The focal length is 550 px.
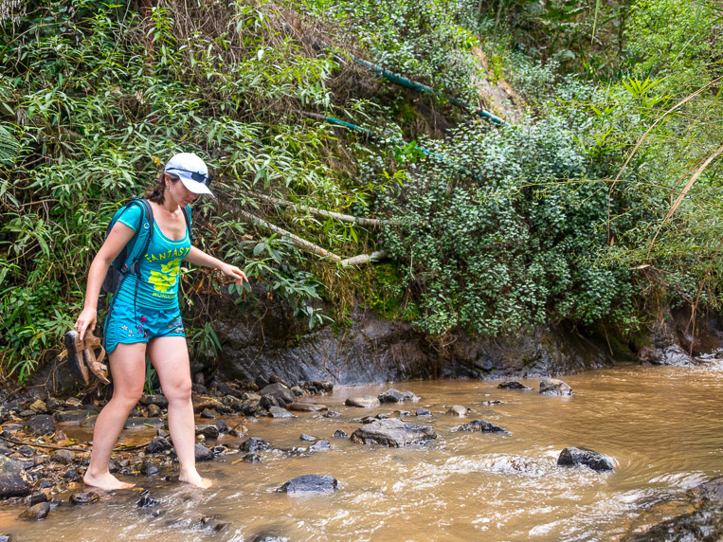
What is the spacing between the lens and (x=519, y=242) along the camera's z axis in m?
7.04

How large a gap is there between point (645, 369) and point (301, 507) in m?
7.06

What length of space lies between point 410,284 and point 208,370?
8.91ft

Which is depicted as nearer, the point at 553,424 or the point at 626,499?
the point at 626,499

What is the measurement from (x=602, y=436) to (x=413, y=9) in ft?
22.9

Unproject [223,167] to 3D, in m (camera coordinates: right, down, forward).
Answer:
(-1.33, -0.99, 5.17)

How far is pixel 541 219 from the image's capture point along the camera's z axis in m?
7.41

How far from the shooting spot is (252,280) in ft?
19.0

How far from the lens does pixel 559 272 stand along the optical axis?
23.8 feet

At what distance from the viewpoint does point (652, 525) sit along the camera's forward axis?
231 centimetres

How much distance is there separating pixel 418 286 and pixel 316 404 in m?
2.41

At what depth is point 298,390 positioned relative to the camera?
18.8 ft

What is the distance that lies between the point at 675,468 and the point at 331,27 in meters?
6.88

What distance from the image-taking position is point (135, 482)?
305cm

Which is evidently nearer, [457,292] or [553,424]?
[553,424]

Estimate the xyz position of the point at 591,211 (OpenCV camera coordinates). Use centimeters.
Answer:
(306, -79, 742)

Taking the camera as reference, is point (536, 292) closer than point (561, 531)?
No

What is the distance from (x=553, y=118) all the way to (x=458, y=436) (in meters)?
5.35

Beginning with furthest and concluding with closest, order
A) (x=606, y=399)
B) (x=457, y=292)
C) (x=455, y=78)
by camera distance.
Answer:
(x=455, y=78)
(x=457, y=292)
(x=606, y=399)

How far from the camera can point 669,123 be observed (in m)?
5.67

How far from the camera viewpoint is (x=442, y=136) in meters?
8.80

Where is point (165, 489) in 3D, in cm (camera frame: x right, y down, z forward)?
(-105, 117, 289)

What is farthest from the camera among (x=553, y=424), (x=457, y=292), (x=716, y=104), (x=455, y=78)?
(x=455, y=78)
